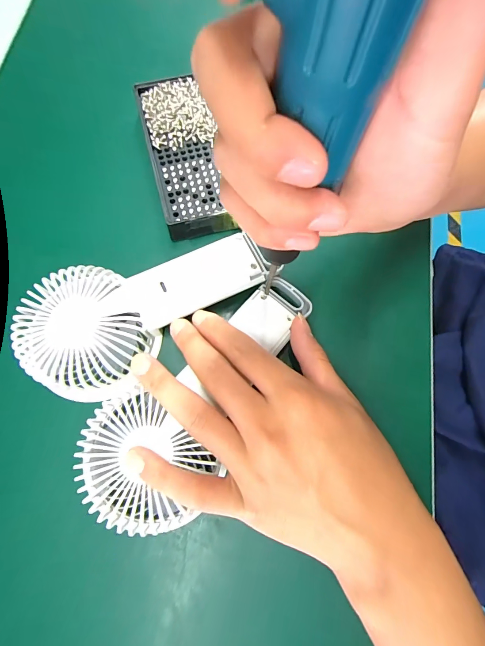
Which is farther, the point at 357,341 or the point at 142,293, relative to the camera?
the point at 357,341

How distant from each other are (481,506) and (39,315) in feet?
1.196

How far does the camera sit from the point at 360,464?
16.4 centimetres

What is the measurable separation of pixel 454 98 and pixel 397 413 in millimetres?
193

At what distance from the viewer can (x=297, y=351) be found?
0.216m

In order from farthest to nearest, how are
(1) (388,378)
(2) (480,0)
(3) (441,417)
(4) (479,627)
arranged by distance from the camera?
1. (3) (441,417)
2. (1) (388,378)
3. (4) (479,627)
4. (2) (480,0)

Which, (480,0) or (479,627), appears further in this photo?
(479,627)

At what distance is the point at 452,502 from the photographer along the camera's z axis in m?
0.284

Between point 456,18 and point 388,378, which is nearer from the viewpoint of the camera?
point 456,18

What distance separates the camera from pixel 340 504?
158mm

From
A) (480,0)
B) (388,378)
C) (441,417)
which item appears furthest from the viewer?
(441,417)

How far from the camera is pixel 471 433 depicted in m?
0.275

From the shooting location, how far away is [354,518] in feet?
0.517

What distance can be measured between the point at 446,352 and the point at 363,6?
0.271 m

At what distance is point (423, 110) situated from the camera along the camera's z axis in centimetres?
9.4

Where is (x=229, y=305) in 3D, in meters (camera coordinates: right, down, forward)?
(-0.009, -0.013, 0.230)

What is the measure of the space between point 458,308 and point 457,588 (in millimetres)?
237

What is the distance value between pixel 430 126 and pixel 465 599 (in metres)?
0.200

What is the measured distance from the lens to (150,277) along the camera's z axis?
0.220m

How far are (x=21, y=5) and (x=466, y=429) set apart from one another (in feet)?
1.929

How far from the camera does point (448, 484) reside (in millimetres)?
284

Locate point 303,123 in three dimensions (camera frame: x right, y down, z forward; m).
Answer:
(0.018, -0.059, 0.096)

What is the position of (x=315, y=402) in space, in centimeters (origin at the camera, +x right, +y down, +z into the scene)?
(3.7, 4.1, 16.8)
